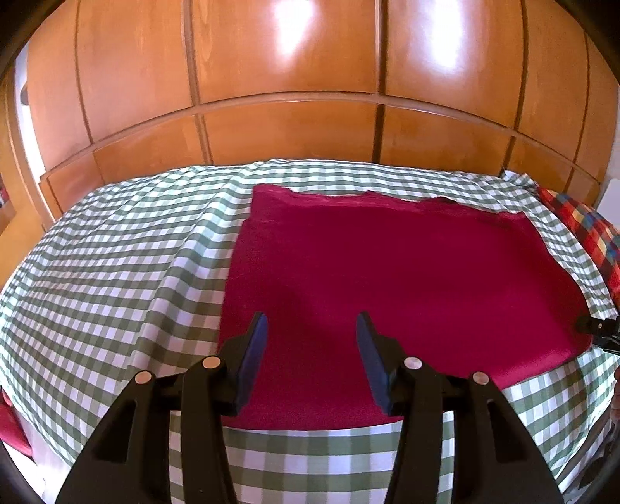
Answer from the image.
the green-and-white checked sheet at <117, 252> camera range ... 29.2 cm.
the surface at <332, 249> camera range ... 25.1 cm.
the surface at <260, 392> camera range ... 15.5 cm.
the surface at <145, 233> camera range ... 32.1 cm.
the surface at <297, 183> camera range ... 38.8 cm.
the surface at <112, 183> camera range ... 50.6 cm.
